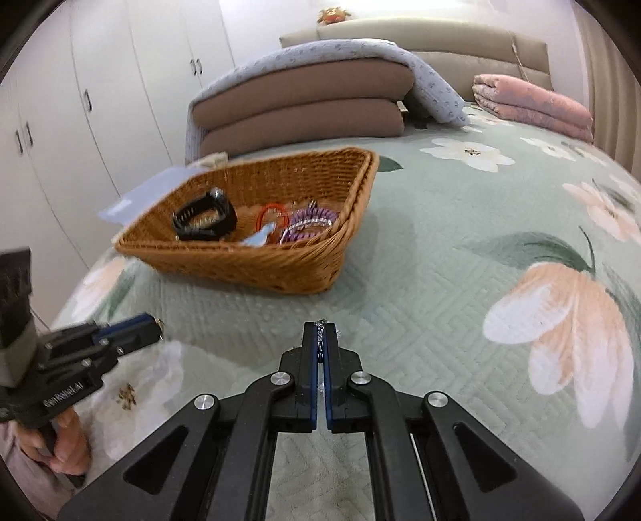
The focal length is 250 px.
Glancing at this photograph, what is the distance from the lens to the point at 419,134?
51.3 centimetres

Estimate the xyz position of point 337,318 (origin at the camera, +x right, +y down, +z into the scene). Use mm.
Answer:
(13, 37, 173)

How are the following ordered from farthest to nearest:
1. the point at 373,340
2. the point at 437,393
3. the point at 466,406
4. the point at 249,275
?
the point at 249,275 > the point at 373,340 > the point at 466,406 > the point at 437,393

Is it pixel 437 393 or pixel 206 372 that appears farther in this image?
pixel 206 372

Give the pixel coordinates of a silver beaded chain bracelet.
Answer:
(320, 341)

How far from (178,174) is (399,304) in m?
0.567

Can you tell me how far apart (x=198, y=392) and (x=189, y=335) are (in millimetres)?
56

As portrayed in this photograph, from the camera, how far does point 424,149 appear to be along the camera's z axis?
41.9cm

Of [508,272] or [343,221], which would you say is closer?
[343,221]

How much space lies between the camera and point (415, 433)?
0.198 ft

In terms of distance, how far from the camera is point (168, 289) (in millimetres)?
239

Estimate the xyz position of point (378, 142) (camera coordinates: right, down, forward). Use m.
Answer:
(0.131, -0.275, 0.487)

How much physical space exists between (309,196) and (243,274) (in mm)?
150

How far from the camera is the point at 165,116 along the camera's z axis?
1.052 metres

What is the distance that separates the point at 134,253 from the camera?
0.194 m

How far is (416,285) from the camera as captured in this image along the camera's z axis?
179 mm

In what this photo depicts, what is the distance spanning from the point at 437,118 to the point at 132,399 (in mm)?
809

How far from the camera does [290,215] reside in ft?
0.780
